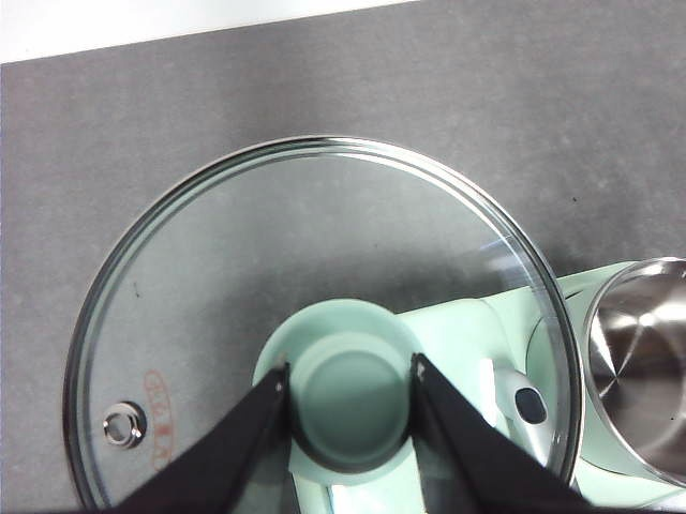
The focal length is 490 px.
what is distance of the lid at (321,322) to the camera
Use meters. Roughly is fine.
In camera coordinates, the lid at (321,322) has a depth of 0.12 meters.

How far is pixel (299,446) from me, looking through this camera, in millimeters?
Pixel (299,446) sits 107 millimeters from the camera.

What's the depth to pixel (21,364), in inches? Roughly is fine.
From the viewpoint of this photo, pixel (21,364) is 17 inches away.

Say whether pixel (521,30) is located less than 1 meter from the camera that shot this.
Yes.

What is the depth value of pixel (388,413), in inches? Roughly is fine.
Pixel (388,413) has a depth from the camera of 4 inches.

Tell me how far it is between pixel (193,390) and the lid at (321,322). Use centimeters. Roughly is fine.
Straight-line distance, pixel (193,390) to the lid at (321,322): 35 centimeters.

